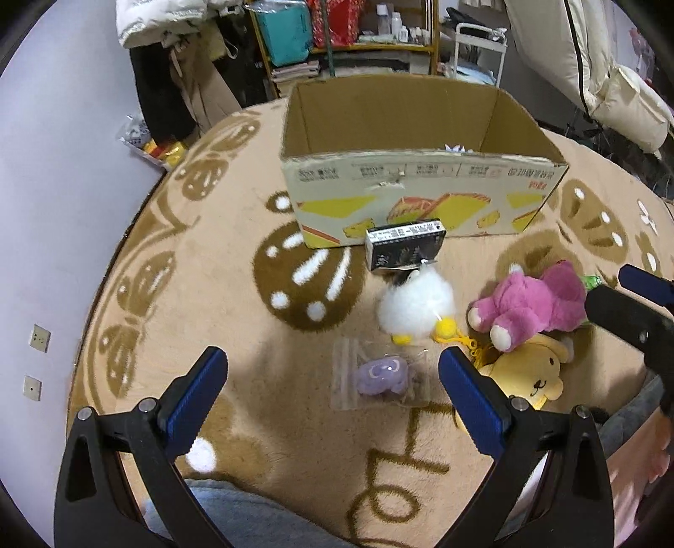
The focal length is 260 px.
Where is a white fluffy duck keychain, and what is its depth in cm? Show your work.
Position in the image: (417, 309)
Opposite edges: (414, 270), (417, 338)
Apparent size = √((417 − 414)² + (338 − 270)²) = 68 px
True size ≈ 4.9 cm
Distance from the camera = focal length × true size / apparent size = 260 × 4.9 / 68 = 18.7 cm
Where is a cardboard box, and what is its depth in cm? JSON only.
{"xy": [366, 160], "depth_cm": 15.0}
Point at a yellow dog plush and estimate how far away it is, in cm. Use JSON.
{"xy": [527, 372], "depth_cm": 14.2}
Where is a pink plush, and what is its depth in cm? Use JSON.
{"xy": [525, 307], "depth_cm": 15.4}
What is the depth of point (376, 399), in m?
0.184
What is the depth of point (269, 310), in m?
0.225
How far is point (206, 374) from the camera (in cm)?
8.4
